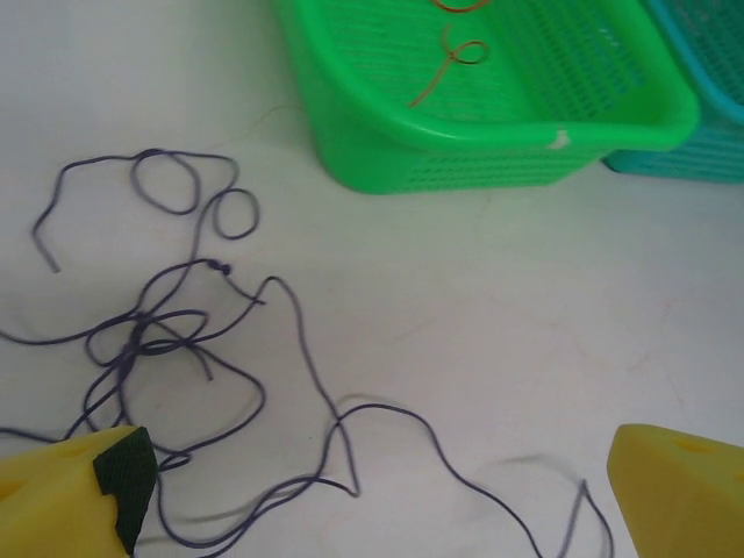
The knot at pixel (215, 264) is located 0.165 meters from the end effector's fingertips.
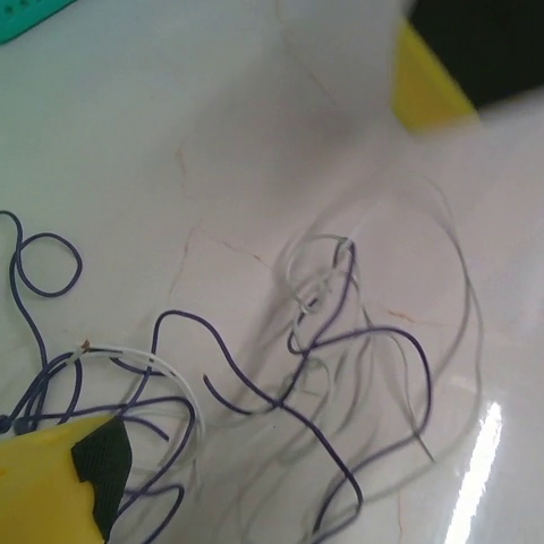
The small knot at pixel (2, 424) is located 0.150 meters from the end effector's fingertips.
